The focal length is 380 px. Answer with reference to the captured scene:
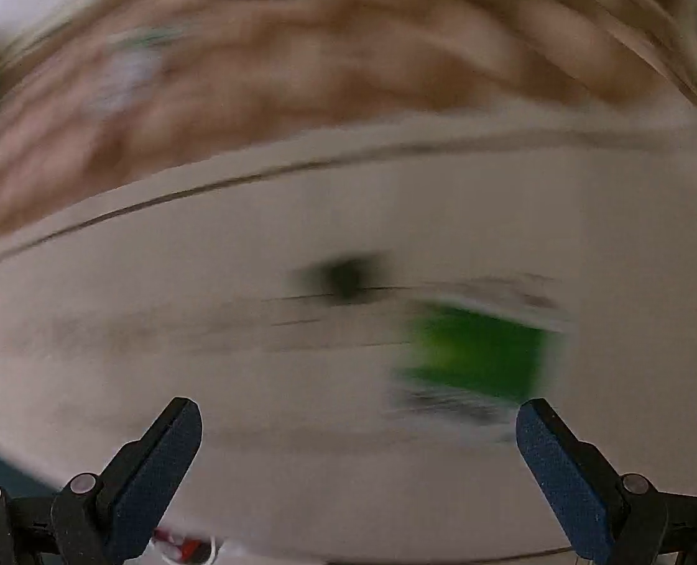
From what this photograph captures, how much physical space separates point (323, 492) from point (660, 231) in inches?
9.73

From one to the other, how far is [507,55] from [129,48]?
0.388m

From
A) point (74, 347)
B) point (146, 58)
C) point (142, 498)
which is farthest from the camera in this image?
point (146, 58)

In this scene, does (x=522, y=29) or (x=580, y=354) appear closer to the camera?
(x=580, y=354)

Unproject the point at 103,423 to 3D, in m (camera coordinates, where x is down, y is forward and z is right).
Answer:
(0.113, 0.248, -0.198)

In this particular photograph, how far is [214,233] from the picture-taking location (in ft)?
0.779

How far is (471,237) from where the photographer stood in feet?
0.640

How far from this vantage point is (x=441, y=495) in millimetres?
181

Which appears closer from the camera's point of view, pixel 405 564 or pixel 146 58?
pixel 405 564

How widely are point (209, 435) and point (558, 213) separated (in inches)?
9.72

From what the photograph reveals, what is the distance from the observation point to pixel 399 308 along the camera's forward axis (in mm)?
200

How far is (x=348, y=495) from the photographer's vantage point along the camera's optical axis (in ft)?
0.635

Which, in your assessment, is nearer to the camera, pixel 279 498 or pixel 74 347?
pixel 279 498

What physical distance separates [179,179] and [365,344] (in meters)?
0.179

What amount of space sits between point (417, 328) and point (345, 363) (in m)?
0.043

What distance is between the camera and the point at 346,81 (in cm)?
22.9

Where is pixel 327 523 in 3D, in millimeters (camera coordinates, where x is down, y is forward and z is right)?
(142, 194, -13)

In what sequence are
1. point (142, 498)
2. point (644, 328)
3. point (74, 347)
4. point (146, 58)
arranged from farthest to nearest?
point (146, 58), point (74, 347), point (644, 328), point (142, 498)

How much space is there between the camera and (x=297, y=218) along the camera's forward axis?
22.3 centimetres

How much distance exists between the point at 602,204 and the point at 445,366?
0.417ft

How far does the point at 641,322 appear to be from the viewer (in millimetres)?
163

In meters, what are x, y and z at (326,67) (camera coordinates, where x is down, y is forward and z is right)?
(-0.148, 0.234, -0.016)

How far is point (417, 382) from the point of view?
0.192 metres
